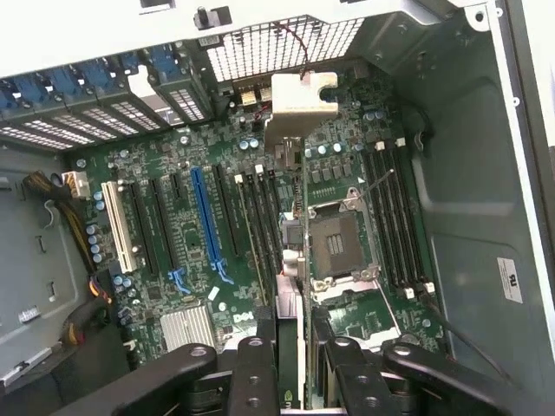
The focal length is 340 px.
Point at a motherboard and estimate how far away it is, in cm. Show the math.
Position in the image: (205, 205)
Opposite edges: (113, 280), (418, 203)
Size in pixels = √((418 − 113)² + (280 − 203)²) = 315 px
True size ≈ 30.5 cm
Distance from the camera = focal length × true size ÷ size in pixels = 340 × 30.5 ÷ 315 = 32.9 cm
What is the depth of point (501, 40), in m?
0.187
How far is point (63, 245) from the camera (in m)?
0.295
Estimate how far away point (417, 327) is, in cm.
34.1
